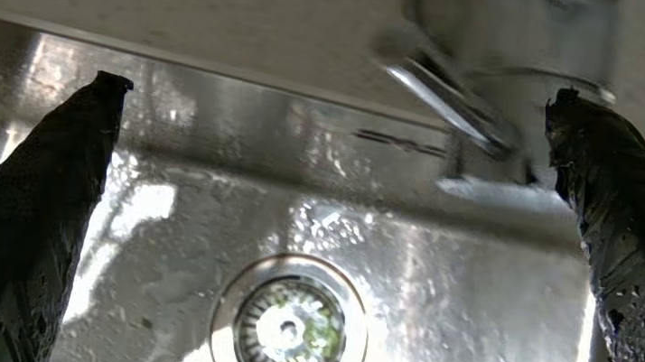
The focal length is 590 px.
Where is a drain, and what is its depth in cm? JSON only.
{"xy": [289, 338], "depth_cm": 44.7}
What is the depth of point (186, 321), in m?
0.440
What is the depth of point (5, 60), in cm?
28.7
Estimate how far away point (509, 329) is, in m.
0.463
